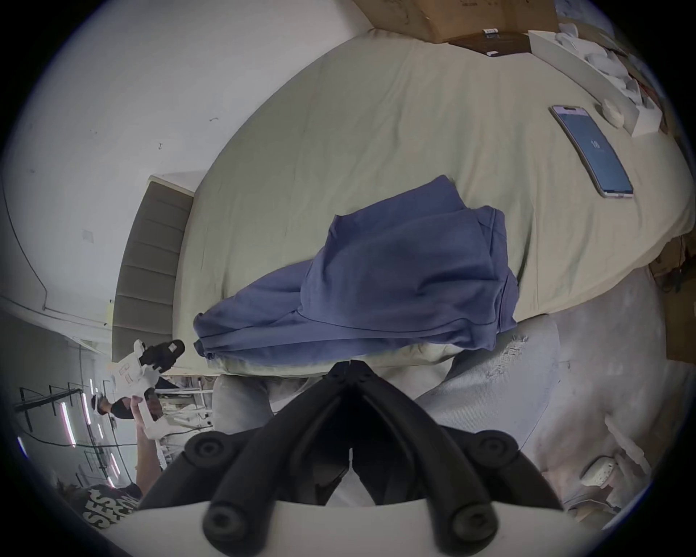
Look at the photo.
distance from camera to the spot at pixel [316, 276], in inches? 9.0 in
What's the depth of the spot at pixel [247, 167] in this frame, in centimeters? 53.2 cm
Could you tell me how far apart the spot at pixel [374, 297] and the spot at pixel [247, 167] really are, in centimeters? 60.3 cm
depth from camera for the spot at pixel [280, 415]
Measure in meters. 0.062 m
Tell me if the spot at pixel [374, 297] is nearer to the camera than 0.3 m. yes
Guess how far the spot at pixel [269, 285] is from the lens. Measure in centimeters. 29.3 cm
